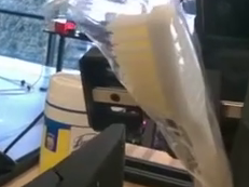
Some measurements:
> How far back from the lens is the spot at pixel (232, 66)?
approx. 19.1 centimeters
> How far back from the lens is the spot at pixel (104, 161)?
approx. 7.9 centimeters
> How far back from the lens is the spot at pixel (3, 12)?
approx. 522.0 centimeters
> How far back from the lens is the spot at pixel (93, 84)?
approx. 21.9 centimeters
